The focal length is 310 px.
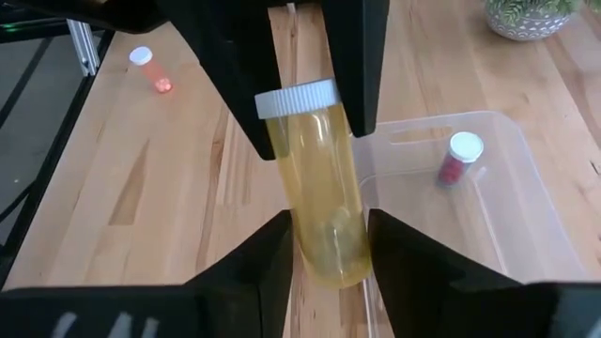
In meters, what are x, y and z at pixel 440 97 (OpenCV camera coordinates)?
(0.158, -0.084, 0.357)

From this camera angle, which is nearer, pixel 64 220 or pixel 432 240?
pixel 432 240

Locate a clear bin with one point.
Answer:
(526, 188)

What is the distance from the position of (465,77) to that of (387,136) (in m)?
0.13

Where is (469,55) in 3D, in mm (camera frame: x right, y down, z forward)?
(204, -142, 379)

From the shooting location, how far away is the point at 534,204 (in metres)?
0.28

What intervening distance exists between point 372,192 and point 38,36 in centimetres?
63.8

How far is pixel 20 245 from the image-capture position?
0.34 metres

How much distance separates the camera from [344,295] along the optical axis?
27.2 cm

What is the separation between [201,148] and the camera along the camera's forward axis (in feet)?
1.21

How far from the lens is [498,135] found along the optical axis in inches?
12.71

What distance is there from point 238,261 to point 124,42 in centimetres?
55.3

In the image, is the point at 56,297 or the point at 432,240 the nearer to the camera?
the point at 56,297

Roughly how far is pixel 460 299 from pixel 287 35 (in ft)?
1.47

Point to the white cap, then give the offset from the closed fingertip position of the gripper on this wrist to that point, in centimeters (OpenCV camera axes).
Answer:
[296,99], offset (-1.4, -3.8, -2.4)

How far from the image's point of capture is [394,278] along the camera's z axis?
0.08 m

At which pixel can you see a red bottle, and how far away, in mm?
[454, 161], 265 mm

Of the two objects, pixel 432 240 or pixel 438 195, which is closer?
pixel 432 240

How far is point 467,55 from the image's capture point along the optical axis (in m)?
0.38

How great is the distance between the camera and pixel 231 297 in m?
0.04
